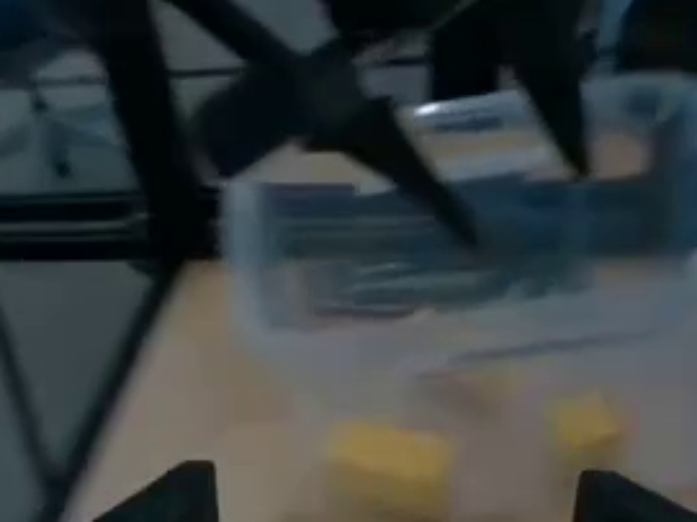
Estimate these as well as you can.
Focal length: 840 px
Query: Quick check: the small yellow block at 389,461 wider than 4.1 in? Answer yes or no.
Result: no
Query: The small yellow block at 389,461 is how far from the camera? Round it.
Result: 43 cm
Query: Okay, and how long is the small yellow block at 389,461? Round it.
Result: 6 cm
